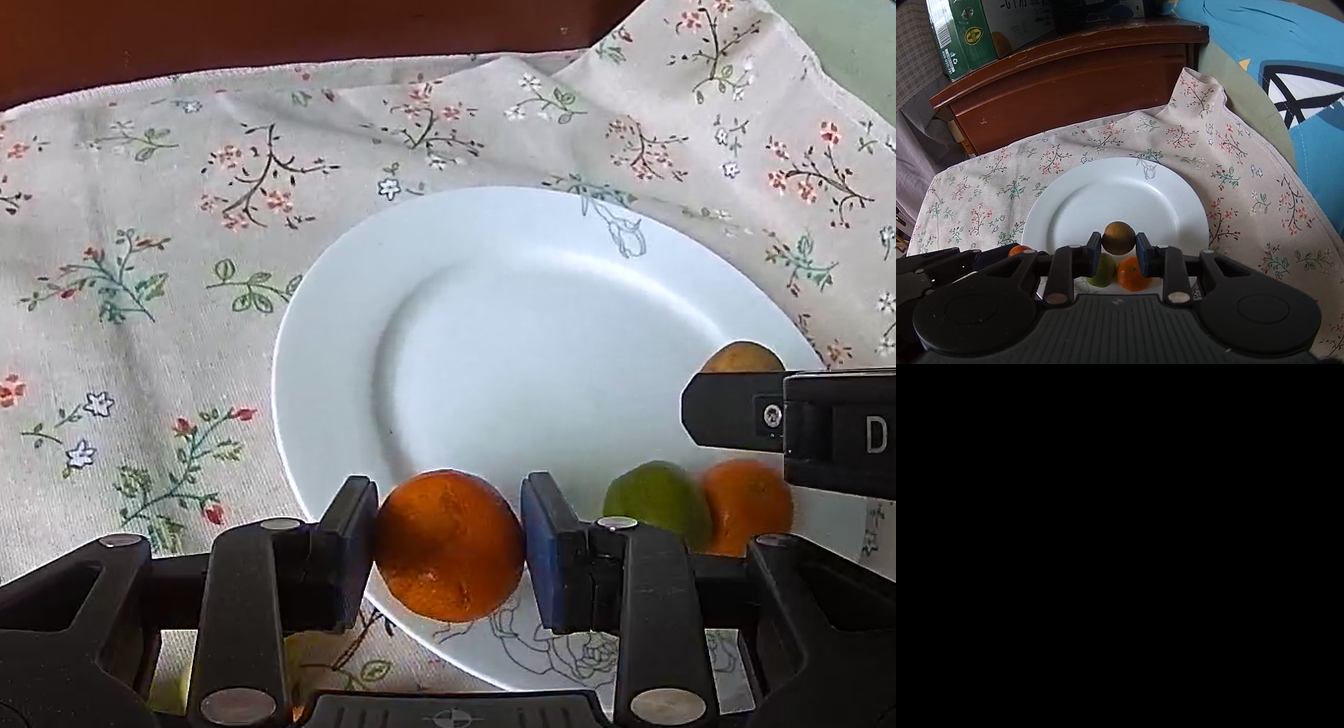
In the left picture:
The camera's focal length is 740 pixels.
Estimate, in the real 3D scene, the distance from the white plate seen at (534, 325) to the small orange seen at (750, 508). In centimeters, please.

roughly 10cm

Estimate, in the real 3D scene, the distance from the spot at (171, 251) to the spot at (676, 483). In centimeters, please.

roughly 18cm

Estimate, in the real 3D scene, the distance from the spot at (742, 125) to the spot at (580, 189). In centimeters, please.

roughly 11cm

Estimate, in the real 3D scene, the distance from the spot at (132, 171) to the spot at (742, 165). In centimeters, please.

roughly 29cm

